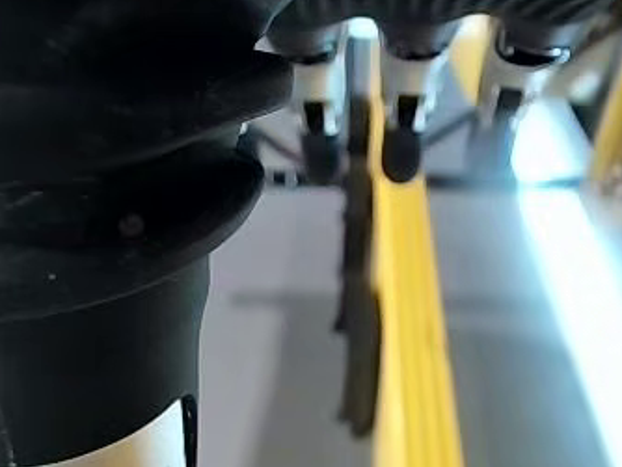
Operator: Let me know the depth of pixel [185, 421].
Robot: Close to 88 mm.
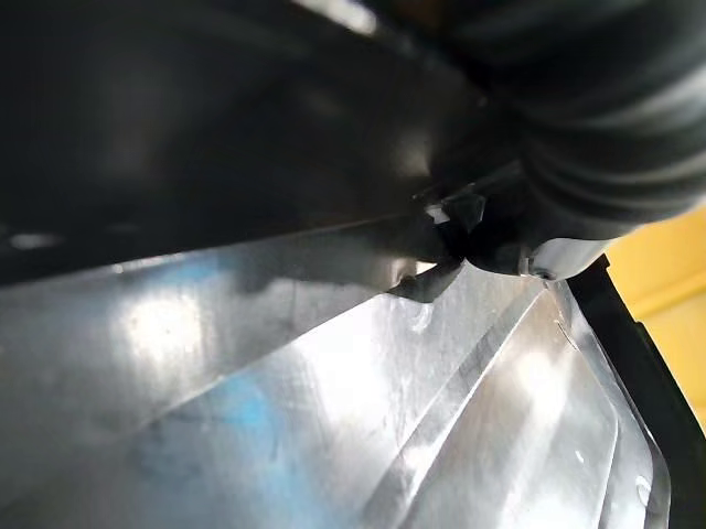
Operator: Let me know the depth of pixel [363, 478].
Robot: Close to 96 mm.
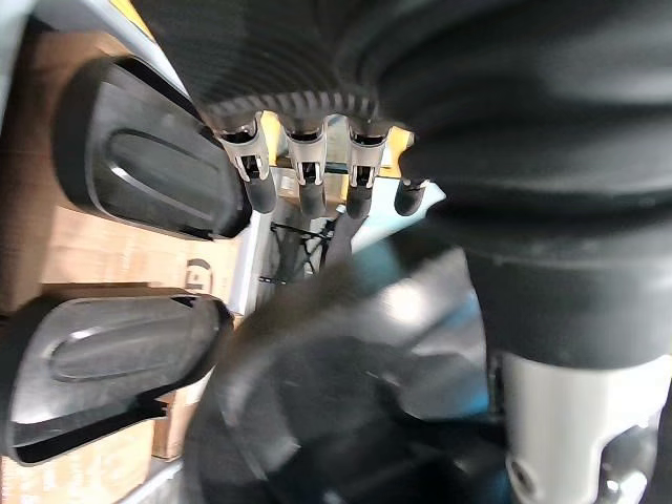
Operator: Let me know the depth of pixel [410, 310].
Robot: Close to 109 mm.
